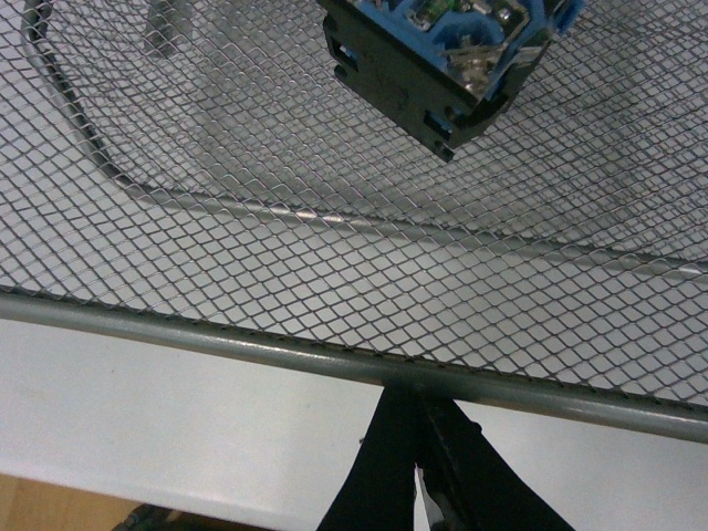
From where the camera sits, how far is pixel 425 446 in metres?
0.083

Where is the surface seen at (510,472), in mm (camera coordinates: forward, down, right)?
(67, 31, 24)

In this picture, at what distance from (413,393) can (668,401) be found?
0.153 feet

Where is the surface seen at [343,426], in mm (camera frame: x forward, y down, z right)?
(180, 64, -5)

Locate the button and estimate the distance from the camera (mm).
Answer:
(437,54), 78 mm

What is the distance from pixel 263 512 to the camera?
0.584ft

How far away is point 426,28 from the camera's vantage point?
0.077 meters

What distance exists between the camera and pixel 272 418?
0.598ft

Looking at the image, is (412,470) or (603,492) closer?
(412,470)

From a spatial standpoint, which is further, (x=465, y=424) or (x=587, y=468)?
(x=587, y=468)

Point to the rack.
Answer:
(221, 165)

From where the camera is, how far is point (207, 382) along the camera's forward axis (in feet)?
0.611

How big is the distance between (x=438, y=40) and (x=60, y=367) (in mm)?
203

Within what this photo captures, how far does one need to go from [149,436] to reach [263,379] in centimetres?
5.5

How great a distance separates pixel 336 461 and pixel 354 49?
0.151 m

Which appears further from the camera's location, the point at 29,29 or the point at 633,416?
the point at 29,29

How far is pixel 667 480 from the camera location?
167mm

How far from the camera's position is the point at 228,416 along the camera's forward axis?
18.4 centimetres

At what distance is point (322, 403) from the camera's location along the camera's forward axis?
18.1 centimetres
